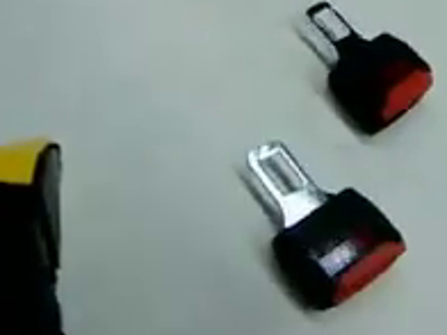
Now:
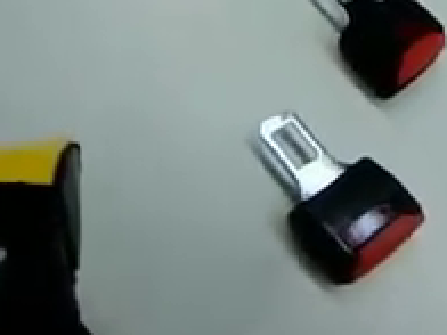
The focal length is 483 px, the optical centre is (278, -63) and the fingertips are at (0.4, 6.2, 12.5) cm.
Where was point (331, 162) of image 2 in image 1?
[315, 192]
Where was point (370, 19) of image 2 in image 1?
[359, 57]
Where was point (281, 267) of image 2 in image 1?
[263, 292]
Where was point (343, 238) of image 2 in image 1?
[325, 264]
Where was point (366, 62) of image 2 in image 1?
[353, 99]
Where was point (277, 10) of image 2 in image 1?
[268, 47]
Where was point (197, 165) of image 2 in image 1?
[184, 190]
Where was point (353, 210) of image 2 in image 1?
[335, 237]
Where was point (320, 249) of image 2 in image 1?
[302, 275]
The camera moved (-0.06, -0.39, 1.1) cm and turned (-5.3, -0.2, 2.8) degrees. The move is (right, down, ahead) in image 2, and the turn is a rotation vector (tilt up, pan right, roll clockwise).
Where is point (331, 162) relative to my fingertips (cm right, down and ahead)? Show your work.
In image 1: (315, 192)
Lens distortion: too large to triangulate
Depth by eye ≈ 21.7 cm
Right of the camera ≈ 2.6 cm
Down from the camera ≈ 11.0 cm
Offset = (right, down, depth) - fingertips = (2.6, 11.0, 21.7) - (0.4, 6.2, 12.5) = (2.2, 4.8, 9.2) cm
Is that point where the fingertips would close? no
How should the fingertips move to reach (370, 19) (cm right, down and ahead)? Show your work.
In image 1: (359, 57)
Lens distortion: too large to triangulate
Depth by eye ≈ 25.3 cm
Right of the camera = (x - centre x) · depth / focal length = (370 - 278) · 25.3 / 483 = 4.8 cm
Down from the camera = (y - centre y) · depth / focal length = (19 - (-63)) · 25.3 / 483 = 4.3 cm
Offset = (right, down, depth) - fingertips = (4.8, 4.3, 25.3) - (0.4, 6.2, 12.5) = (4.4, -1.9, 12.8) cm
Is that point where the fingertips would close? no
